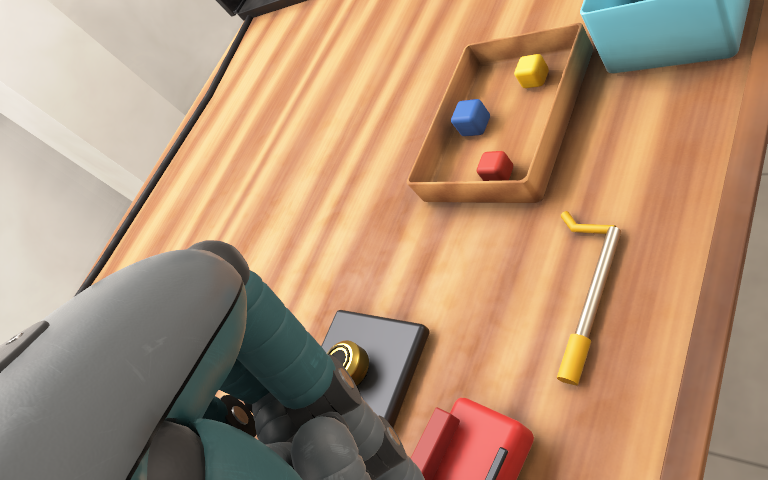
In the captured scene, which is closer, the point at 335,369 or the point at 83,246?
the point at 335,369

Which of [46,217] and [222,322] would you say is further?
[46,217]

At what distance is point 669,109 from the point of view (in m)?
0.62

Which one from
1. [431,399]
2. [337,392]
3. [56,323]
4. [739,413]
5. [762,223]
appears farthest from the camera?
[762,223]

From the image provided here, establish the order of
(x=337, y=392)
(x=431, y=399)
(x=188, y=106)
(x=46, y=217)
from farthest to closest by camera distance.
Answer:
1. (x=188, y=106)
2. (x=46, y=217)
3. (x=431, y=399)
4. (x=337, y=392)

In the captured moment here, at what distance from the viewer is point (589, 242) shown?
1.932 feet

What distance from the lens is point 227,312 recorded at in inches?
4.74

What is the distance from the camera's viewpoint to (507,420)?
19.88 inches

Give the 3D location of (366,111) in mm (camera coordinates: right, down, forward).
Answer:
(-26, -192, 929)

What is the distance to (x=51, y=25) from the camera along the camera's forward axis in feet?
6.76

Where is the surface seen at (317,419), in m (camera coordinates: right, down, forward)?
(-0.016, 0.043, 0.149)

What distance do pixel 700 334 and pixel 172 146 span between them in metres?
1.05

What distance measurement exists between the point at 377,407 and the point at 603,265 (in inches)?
9.92

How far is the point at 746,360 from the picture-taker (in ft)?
3.76

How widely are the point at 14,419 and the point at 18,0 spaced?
2348 millimetres

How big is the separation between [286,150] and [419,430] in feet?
1.84

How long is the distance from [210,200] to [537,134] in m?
0.60

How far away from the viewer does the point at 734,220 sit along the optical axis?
51.5 centimetres

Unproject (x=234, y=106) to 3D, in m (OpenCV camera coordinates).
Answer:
(-0.290, -0.259, 1.205)

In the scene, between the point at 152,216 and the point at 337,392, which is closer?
the point at 337,392

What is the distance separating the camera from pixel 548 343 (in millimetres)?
558

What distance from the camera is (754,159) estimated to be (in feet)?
1.75

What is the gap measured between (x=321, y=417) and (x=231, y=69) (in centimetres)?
126.7
